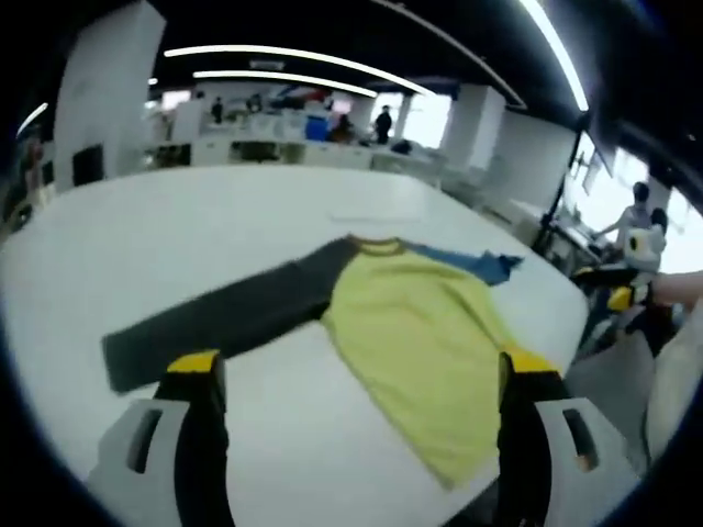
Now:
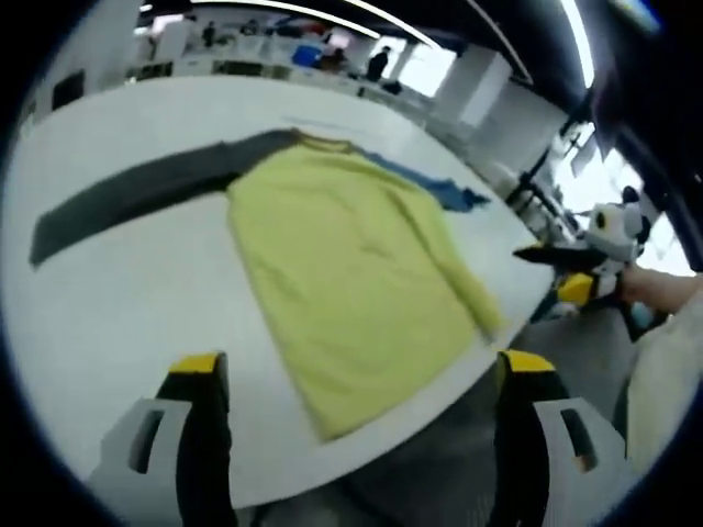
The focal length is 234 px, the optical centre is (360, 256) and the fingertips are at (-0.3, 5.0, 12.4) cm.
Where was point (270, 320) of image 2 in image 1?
[396, 423]
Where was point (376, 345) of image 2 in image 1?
[466, 422]
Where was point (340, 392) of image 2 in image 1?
[448, 458]
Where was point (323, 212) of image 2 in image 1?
[405, 325]
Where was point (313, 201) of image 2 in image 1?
[395, 316]
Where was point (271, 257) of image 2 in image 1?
[383, 377]
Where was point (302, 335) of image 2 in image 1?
[419, 428]
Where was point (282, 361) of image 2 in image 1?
[411, 446]
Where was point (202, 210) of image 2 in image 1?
[307, 341]
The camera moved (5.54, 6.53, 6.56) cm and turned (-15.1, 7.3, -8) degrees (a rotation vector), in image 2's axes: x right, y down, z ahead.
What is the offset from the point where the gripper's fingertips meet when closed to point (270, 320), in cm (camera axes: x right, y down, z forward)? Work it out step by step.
In image 1: (396, 423)
Lens distortion: too large to triangulate
Estimated depth ~ 15.6 cm
Right of the camera ~ -6.5 cm
Down from the camera ~ 4.6 cm
From the fingertips = (right, down, depth) - fingertips = (-6.5, 4.6, 15.6) - (-0.3, 5.0, 12.4) = (-6.2, -0.4, 3.2) cm
Would the fingertips close on that exact spot? no
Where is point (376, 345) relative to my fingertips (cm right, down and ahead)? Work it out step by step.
In image 1: (466, 422)
Lens distortion: too large to triangulate
Estimated depth ~ 17.7 cm
Right of the camera ~ 1.2 cm
Down from the camera ~ 7.1 cm
From the fingertips = (right, down, depth) - fingertips = (1.2, 7.1, 17.7) - (-0.3, 5.0, 12.4) = (1.5, 2.1, 5.3) cm
Would the fingertips close on that exact spot? no
